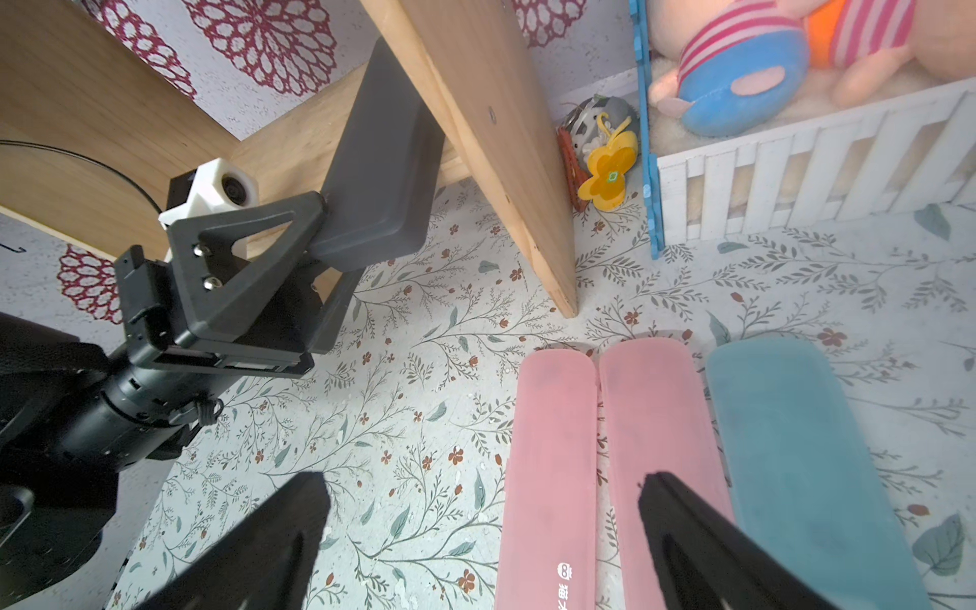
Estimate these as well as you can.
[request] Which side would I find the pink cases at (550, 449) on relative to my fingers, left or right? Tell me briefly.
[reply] Should be right.
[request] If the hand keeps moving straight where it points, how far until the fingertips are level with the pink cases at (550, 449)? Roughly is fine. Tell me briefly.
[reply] Estimated 15 centimetres.
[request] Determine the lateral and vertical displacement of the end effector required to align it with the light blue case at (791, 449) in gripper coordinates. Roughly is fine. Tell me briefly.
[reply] Move 21 centimetres to the right and 10 centimetres down.
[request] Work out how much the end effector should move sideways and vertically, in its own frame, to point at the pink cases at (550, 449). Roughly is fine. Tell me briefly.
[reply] Go 6 centimetres to the right and 16 centimetres down.
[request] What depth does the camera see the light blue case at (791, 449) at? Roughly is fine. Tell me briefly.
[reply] That's 23 centimetres.
